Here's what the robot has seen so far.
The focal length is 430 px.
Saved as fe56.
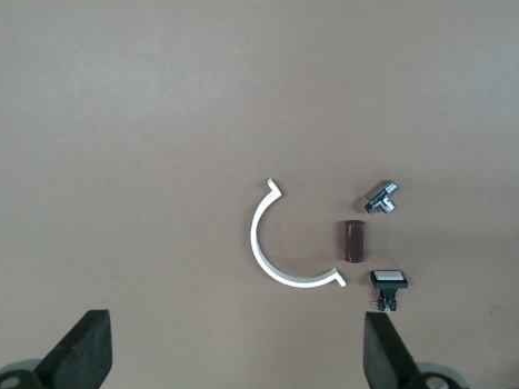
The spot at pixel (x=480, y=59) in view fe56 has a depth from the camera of 62.3 cm.
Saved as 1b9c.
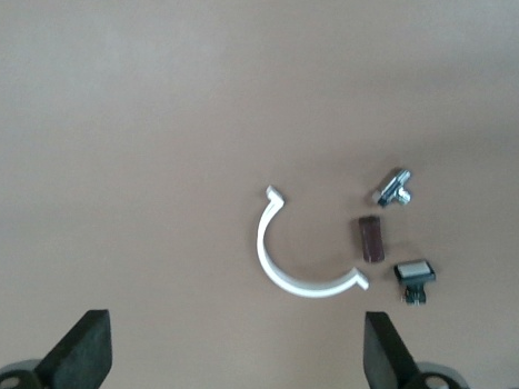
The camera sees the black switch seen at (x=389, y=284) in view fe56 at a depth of 66.2 cm.
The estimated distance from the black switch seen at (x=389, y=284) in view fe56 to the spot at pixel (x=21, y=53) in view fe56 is 66.7 cm.
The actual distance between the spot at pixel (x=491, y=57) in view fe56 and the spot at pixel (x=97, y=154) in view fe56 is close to 61.6 cm.
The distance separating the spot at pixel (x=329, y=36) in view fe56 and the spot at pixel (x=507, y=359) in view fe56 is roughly 58.9 cm.
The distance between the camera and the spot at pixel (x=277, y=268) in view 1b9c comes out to 63.5 cm.
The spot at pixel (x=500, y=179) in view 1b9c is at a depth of 58.6 cm.
